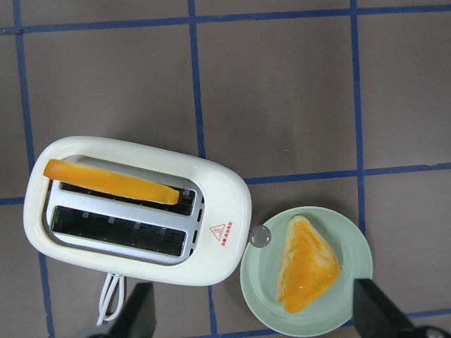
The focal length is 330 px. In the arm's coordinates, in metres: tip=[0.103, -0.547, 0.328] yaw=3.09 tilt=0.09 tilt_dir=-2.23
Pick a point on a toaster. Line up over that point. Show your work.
Toaster: at (188, 242)
Where the gripper would land: (231, 224)
Error right in the picture ≈ -0.043 m
Error up in the picture ≈ -0.018 m
Picture right, in the arm's axes = (cos(yaw), sin(yaw)) = (cos(3.09), sin(3.09)) = (-0.999, 0.052)
Picture up, in the arm's axes = (-sin(yaw), cos(yaw)) = (-0.052, -0.999)
Move = error right · picture right + error up · picture up = -0.043 · (-0.999, 0.052) + (-0.018) · (-0.052, -0.999) = (0.044, 0.016) m
Goal = tip + move = (0.103, -0.547) + (0.044, 0.016) = (0.147, -0.531) m
Length of the move = √(0.044² + 0.016²) = 0.047 m
Lined up before moving (within 0.02 m)? 0.047 ≥ 0.02, so no
